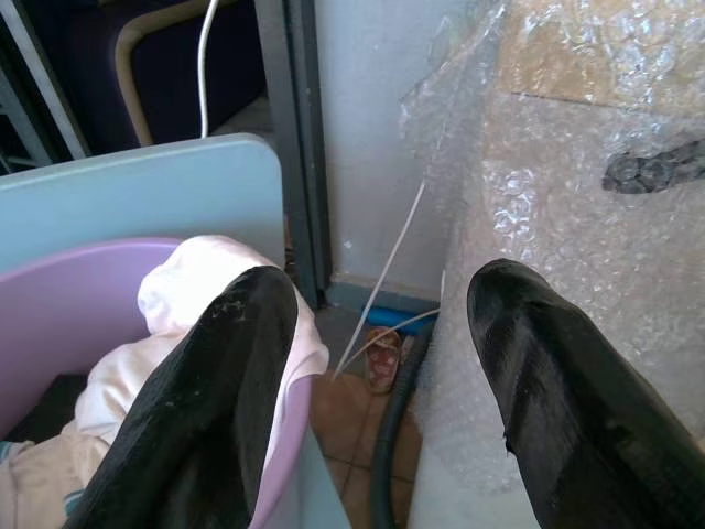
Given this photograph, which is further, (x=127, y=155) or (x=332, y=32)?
(x=332, y=32)

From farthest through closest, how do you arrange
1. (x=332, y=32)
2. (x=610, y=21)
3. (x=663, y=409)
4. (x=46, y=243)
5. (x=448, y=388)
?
1. (x=332, y=32)
2. (x=46, y=243)
3. (x=448, y=388)
4. (x=610, y=21)
5. (x=663, y=409)

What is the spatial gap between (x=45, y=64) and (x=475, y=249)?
125.8cm

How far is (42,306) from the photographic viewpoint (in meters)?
0.408

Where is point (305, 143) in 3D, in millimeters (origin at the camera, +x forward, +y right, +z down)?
(860, -97, -227)

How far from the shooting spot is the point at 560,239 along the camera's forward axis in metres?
0.217

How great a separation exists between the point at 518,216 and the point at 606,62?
0.077 meters

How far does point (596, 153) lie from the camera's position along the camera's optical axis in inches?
7.49

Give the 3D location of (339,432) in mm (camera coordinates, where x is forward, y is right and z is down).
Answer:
(913, -34, 351)

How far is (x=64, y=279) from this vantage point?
1.350 feet

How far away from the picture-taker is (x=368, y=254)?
1.030 m

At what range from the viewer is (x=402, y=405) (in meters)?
0.926

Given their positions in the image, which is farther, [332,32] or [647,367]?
[332,32]

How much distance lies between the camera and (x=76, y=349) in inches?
17.40

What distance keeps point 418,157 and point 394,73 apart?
588 mm

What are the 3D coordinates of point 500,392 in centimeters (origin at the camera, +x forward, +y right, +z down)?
(8.9, 2.9, 2.6)

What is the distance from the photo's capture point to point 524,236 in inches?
9.00

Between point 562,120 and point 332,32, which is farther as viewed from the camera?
point 332,32

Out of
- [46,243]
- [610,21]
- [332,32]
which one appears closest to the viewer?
[610,21]

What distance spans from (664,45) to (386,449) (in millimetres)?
844

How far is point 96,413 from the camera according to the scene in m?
0.342

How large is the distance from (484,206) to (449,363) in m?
0.135

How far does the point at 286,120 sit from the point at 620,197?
724 millimetres
